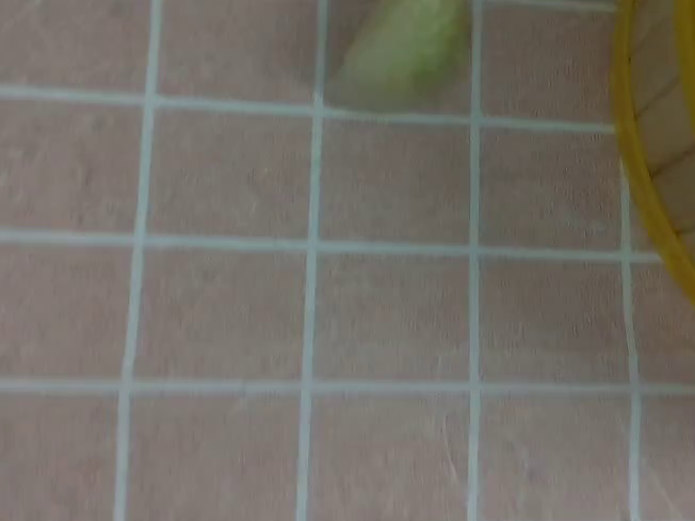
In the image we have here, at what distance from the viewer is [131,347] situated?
0.923 feet

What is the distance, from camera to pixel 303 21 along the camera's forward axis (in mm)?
302

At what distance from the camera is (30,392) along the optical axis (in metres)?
0.278

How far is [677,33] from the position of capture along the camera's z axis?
0.250 metres

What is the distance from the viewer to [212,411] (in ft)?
0.918

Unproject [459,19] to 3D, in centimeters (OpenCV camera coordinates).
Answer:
(3.6, -7.7, 30.6)

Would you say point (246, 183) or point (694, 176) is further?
point (246, 183)

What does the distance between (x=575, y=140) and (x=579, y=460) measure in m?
0.100

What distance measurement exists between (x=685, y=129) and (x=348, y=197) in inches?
3.98

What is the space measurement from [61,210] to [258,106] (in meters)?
0.064

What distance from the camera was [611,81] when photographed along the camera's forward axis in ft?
0.996

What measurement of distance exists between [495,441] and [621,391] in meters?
0.043

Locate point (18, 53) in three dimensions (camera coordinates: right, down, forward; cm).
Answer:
(-9.5, -6.1, 29.3)

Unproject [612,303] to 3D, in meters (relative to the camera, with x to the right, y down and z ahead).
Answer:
(0.082, 0.013, 0.293)

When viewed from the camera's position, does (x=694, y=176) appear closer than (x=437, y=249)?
Yes

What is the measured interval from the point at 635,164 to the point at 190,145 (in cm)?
13.6

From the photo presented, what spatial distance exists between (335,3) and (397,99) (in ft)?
0.119

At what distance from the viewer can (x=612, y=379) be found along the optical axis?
0.289m

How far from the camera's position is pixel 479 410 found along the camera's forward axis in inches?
11.21

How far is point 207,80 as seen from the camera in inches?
11.66
